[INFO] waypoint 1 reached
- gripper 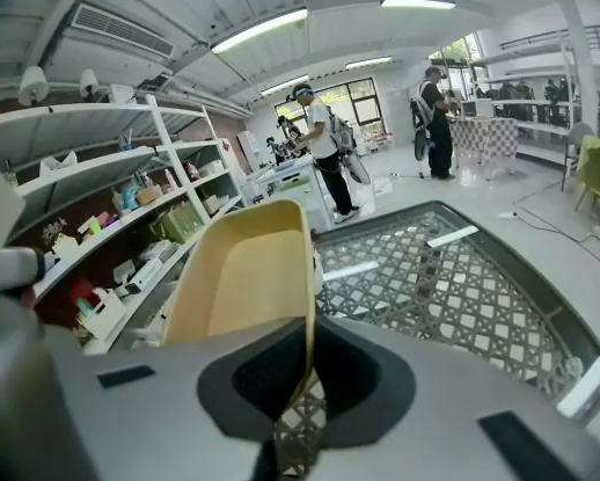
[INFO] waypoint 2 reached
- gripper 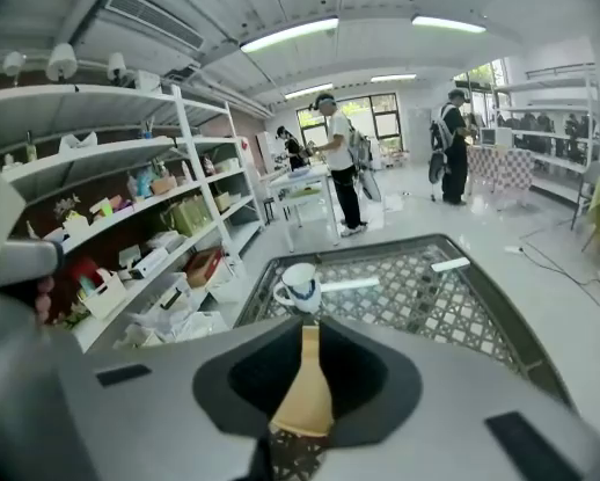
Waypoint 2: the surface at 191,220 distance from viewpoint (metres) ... 1.39
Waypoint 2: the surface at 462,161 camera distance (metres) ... 1.59
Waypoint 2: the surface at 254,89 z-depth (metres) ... 3.37
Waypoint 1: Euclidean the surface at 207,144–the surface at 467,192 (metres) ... 3.26
